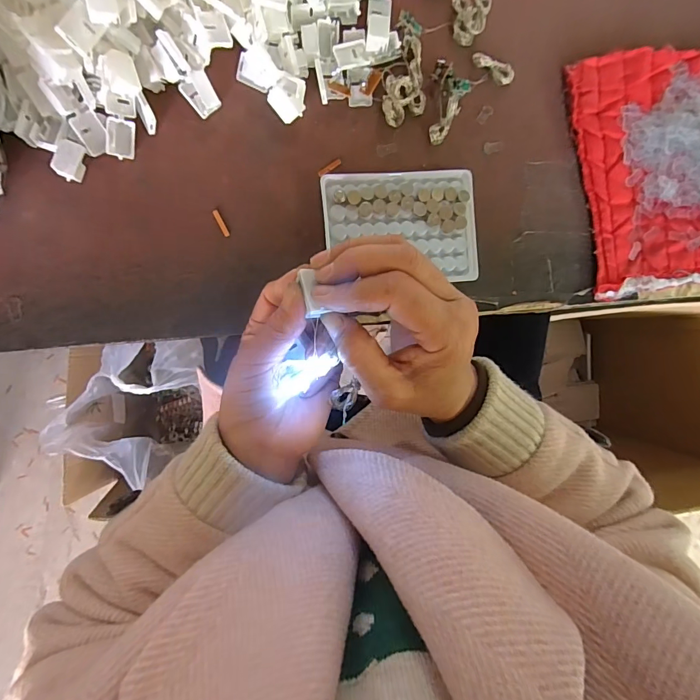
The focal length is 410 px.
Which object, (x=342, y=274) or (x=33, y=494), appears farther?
(x=33, y=494)

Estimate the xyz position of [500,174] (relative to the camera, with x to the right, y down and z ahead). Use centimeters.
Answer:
(13.3, -15.5, 35.8)

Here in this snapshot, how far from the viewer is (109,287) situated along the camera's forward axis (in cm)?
32.1

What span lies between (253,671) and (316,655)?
1.11 inches

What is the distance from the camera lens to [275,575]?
0.21 meters

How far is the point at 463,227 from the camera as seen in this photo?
1.144 feet

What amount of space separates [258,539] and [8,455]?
1055 millimetres

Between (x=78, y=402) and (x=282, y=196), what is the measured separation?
55.8cm

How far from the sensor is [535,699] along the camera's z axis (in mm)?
144

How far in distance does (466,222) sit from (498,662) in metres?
0.30

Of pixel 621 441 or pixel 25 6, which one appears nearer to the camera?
pixel 25 6

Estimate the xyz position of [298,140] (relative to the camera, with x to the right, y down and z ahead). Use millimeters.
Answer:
(-42, -171, 331)

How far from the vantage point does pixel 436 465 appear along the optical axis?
277mm

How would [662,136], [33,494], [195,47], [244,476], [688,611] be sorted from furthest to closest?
[33,494]
[662,136]
[195,47]
[244,476]
[688,611]

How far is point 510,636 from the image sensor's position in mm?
160

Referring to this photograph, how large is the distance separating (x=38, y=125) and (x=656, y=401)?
1142 mm

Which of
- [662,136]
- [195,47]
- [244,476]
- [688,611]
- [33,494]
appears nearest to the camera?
[688,611]

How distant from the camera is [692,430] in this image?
847 millimetres

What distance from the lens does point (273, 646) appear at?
0.18 metres

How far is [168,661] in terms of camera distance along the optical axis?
18.5 centimetres

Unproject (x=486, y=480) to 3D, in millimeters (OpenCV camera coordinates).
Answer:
(86, 82, 257)

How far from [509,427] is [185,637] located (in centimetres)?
21.6

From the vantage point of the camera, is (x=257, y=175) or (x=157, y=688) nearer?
(x=157, y=688)
